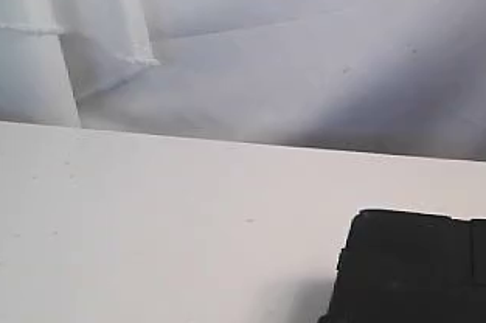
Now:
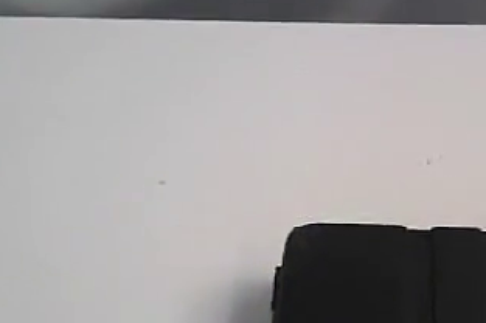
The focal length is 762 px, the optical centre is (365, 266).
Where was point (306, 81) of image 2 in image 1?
[369, 180]
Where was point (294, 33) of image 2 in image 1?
[361, 157]
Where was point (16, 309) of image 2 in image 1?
[123, 278]
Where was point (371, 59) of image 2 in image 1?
[422, 173]
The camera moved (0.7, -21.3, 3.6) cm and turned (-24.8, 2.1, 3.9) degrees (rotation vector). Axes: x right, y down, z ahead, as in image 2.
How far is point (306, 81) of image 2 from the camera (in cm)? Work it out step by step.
In image 1: (369, 180)
Lens distortion: small
With the camera's turn undone = (369, 180) rotated by (24.8, -2.1, -3.9) degrees = (320, -195)
Disparity in y = -195 - 81 = -276 px
Pixels from centre = -195 - 266 = -461 px
Depth = (focal length · move down - pixels from centre · move ahead) / disparity = (762 · (-21.3) - (-461) · 3.6) / (-276) = (-16230.6 - (-1659.6)) / (-276) = -14571 / (-276) = 52.8 cm
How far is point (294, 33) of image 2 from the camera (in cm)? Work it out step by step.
In image 1: (361, 157)
Lens distortion: small
With the camera's turn undone = (361, 157) rotated by (24.8, -2.1, -3.9) degrees = (308, -226)
Disparity in y = -226 - 33 = -259 px
Pixels from centre = -226 - 266 = -492 px
Depth = (focal length · move down - pixels from centre · move ahead) / disparity = (762 · (-21.3) - (-492) · 3.6) / (-259) = (-16230.6 - (-1771.2)) / (-259) = -14459.4 / (-259) = 55.8 cm
